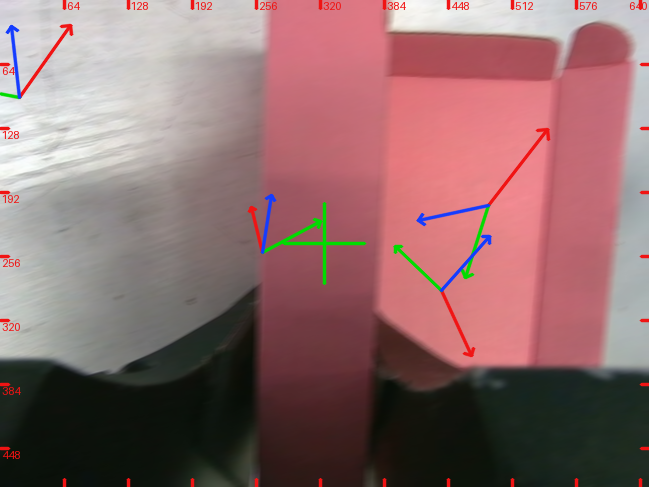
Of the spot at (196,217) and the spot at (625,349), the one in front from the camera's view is the spot at (196,217).
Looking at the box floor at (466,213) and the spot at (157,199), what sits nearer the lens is the spot at (157,199).
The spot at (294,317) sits 74 mm from the camera.
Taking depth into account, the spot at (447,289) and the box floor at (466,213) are 32 mm apart.
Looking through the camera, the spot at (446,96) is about 156 mm away.
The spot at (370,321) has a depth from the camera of 75 mm.
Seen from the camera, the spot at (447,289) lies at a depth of 162 mm.
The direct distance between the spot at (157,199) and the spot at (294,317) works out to 82 mm.
